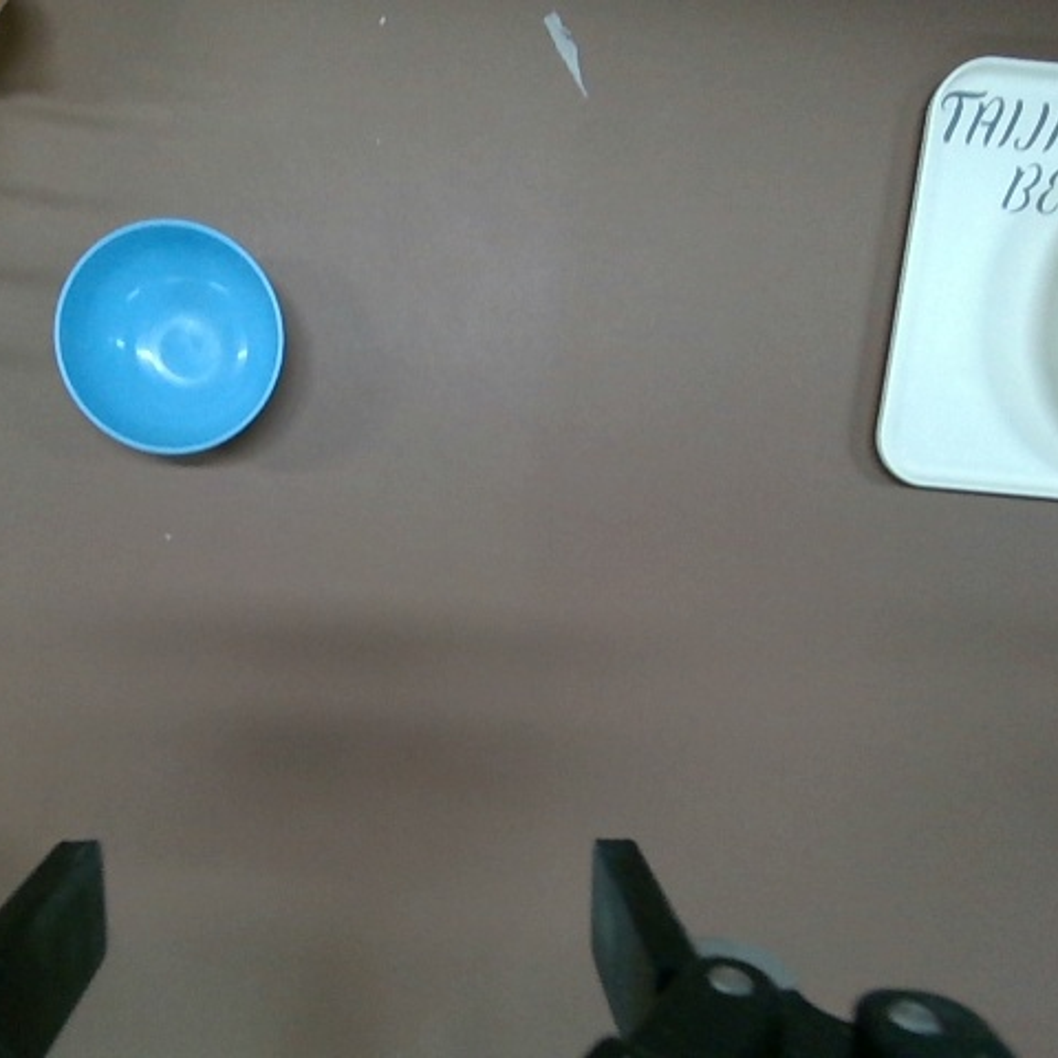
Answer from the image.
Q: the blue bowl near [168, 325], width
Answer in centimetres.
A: approx. 13.2 cm
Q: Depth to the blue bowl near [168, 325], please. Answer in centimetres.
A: approx. 53.0 cm
